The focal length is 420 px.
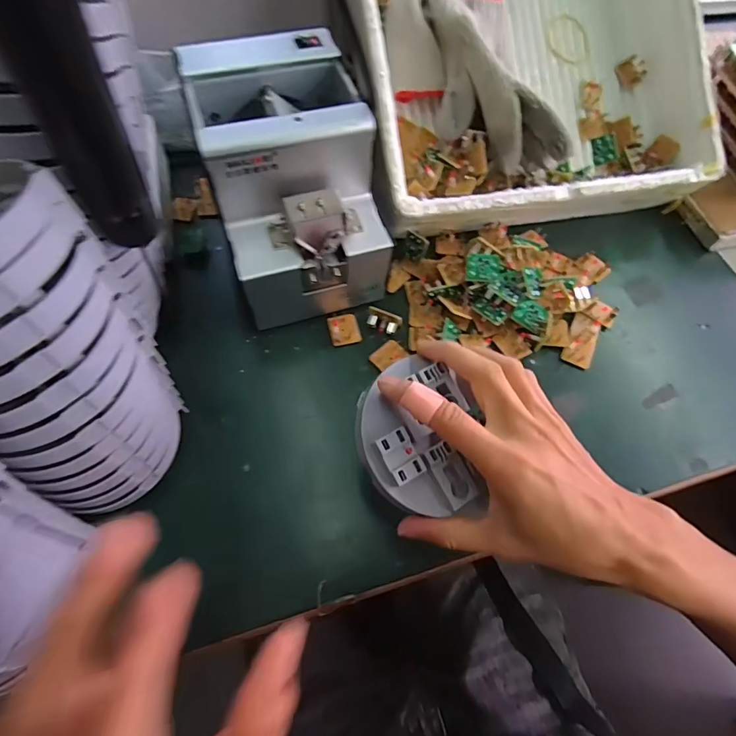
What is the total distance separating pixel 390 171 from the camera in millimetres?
368

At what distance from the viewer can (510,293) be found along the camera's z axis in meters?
0.382

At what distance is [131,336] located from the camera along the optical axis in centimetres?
24.3

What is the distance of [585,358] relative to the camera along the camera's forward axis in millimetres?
381

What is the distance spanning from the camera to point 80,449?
23.4 cm

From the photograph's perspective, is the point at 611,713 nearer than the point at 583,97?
No

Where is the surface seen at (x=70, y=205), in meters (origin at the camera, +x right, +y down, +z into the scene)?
(-0.143, -0.078, 0.204)

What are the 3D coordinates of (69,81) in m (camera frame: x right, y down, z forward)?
(-0.128, -0.123, 0.182)

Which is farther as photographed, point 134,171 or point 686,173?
point 686,173

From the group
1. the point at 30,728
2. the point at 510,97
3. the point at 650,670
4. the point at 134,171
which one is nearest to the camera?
the point at 30,728

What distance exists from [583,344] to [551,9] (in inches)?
14.60

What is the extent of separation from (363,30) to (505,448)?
14.58 inches

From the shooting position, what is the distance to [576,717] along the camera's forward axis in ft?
1.242

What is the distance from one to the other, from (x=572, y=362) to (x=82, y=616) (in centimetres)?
38.1

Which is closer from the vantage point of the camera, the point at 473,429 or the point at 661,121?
the point at 473,429

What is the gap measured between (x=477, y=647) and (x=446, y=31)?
56.9cm

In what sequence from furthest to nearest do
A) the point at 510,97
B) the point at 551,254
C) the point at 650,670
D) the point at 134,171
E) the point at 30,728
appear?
the point at 650,670 > the point at 551,254 > the point at 510,97 > the point at 134,171 > the point at 30,728

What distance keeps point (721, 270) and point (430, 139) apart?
0.336 meters

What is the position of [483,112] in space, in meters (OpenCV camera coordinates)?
(0.109, -0.240, 0.397)

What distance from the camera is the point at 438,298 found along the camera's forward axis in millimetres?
387

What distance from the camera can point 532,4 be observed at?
1.488 ft

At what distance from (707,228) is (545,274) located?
0.192 meters

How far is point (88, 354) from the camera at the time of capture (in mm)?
215
